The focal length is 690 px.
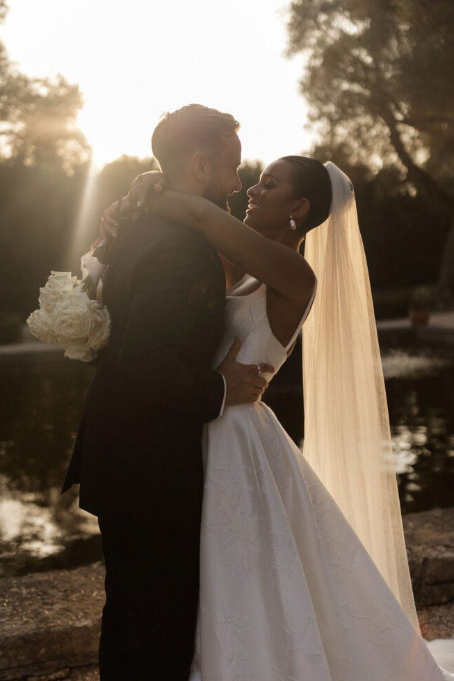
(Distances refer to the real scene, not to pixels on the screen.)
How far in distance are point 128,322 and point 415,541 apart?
215 cm

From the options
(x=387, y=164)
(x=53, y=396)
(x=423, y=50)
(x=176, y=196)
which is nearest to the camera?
(x=176, y=196)

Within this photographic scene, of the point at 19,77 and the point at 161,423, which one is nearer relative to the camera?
the point at 161,423

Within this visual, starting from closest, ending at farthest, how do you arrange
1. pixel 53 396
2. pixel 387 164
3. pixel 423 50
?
pixel 53 396 < pixel 423 50 < pixel 387 164

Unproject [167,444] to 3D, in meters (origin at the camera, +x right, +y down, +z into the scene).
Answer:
(-0.16, 0.28, 1.85)

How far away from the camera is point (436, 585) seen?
10.3 feet

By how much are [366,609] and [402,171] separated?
2267cm

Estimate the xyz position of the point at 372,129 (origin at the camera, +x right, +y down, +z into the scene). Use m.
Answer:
(4.56, -6.62, 21.71)

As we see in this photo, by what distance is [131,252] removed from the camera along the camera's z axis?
1.85 m

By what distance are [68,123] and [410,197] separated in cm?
1370

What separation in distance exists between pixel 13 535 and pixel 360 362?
3300mm

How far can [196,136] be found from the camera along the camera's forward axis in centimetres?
183

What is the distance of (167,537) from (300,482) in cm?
42

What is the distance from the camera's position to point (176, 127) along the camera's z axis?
6.03 ft

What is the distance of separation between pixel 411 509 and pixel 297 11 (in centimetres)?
1959

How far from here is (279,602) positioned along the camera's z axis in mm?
1880

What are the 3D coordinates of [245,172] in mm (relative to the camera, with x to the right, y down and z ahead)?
(631, -5656, 23254)

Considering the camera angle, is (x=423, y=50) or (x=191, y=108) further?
(x=423, y=50)

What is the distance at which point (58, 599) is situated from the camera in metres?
2.79

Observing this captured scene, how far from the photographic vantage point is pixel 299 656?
187 centimetres

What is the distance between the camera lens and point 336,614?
2.02 m

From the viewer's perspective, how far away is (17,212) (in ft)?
67.4

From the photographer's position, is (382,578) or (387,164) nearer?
(382,578)
